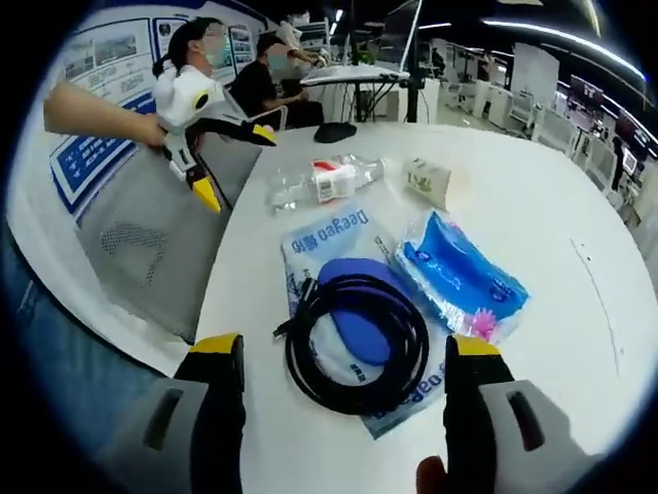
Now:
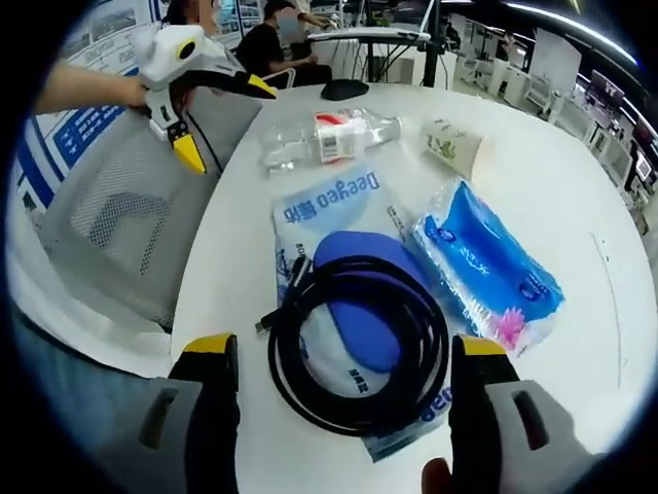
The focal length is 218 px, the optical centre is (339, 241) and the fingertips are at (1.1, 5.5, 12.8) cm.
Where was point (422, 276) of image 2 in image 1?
[404, 289]
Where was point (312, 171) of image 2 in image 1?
[311, 210]
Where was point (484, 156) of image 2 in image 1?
[457, 187]
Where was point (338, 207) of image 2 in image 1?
[335, 239]
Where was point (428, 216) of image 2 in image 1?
[406, 242]
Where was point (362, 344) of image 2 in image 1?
[360, 344]
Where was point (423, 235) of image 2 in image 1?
[403, 257]
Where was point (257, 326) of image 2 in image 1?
[274, 333]
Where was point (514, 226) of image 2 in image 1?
[484, 243]
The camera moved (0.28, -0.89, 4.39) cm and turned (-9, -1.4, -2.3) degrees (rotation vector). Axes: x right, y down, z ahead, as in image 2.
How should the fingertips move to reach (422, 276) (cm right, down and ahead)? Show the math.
Match in image 1: (404, 289)
Lens distortion: small
With the camera's turn undone = (404, 289) rotated by (9, 1.4, 2.3) degrees = (407, 257)
Disparity in y = 257 - 276 = -19 px
Pixels from centre = 257 - 241 = 16 px
Depth = (focal length × move down - pixels from centre × move ahead) / disparity = (218 × (-0.89) - 16 × 4.39) / (-19) = (-194.02 - 70.24) / (-19) = -264.26 / (-19) = 13.9 cm
Right of the camera ≈ 5.6 cm
Down from the camera ≈ 2.4 cm
Offset = (right, down, depth) - fingertips = (5.6, 2.4, 13.9) - (1.1, 5.5, 12.8) = (4.5, -3.1, 1.1) cm
Between the fingers? no
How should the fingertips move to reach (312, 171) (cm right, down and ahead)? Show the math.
Match in image 1: (311, 210)
Lens distortion: small
With the camera's turn undone = (311, 210) rotated by (9, 1.4, 2.3) degrees = (318, 173)
Disparity in x = 318 - 312 = 6 px, too small to triangulate
Depth ≈ 23.3 cm
Right of the camera ≈ -3.0 cm
Down from the camera ≈ -7.8 cm
Offset = (right, down, depth) - fingertips = (-3.0, -7.8, 23.3) - (1.1, 5.5, 12.8) = (-4.1, -13.3, 10.5) cm
Between the fingers? no
